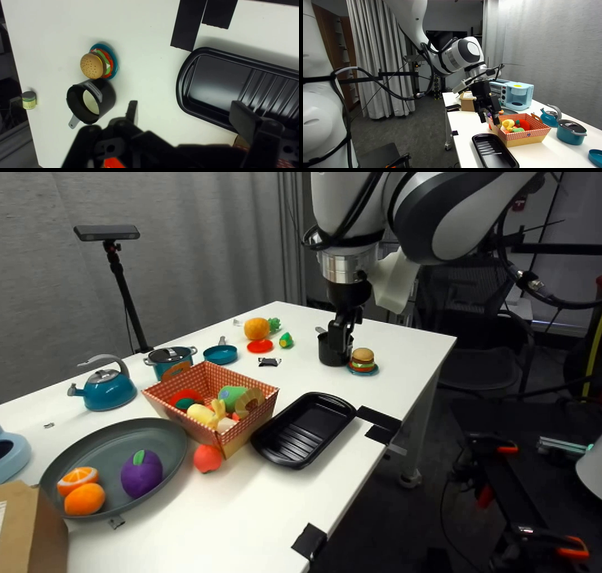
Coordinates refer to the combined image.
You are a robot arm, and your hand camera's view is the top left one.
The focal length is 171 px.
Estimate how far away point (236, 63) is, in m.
0.32
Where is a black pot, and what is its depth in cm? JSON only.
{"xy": [107, 95], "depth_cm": 45.9}
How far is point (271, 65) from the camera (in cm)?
28.9
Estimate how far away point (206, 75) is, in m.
0.36
